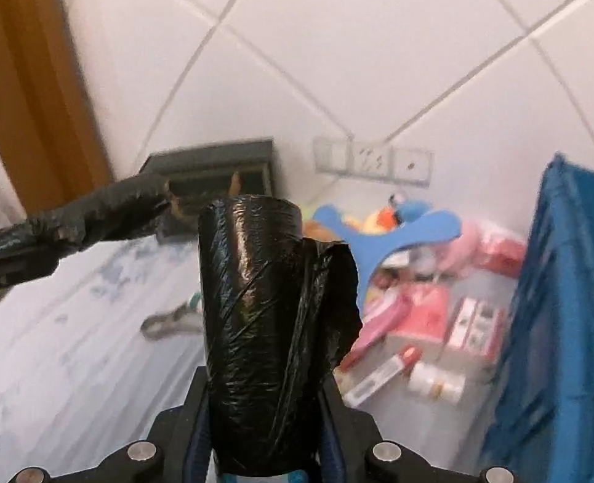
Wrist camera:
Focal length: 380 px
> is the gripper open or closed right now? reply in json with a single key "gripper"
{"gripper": "closed"}
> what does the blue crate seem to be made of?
plastic
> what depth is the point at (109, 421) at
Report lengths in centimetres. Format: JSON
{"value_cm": 47.1}
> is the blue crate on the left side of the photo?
no, it's on the right
